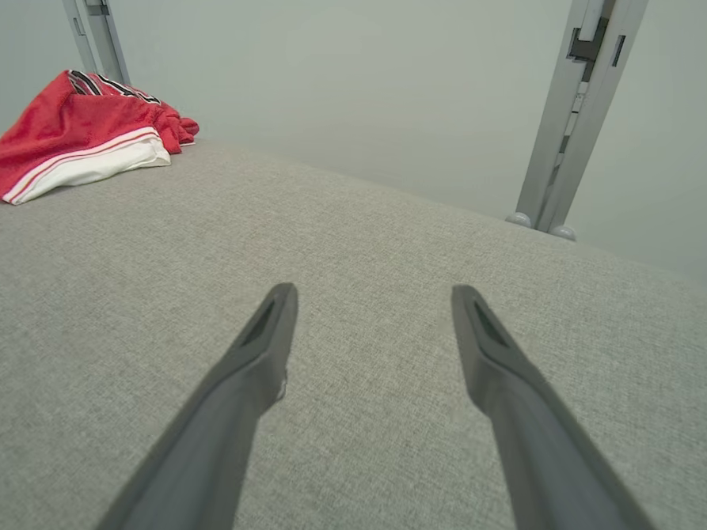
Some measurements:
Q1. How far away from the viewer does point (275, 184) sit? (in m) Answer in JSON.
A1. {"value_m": 0.389}

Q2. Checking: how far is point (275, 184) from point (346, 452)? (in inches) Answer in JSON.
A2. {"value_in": 11.2}

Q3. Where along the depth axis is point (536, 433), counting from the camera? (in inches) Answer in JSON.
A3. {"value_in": 2.6}

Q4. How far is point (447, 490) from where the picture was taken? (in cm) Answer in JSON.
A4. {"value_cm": 15.4}

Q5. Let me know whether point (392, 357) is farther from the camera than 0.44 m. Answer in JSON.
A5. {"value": false}

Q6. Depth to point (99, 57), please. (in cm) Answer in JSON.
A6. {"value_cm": 90.4}

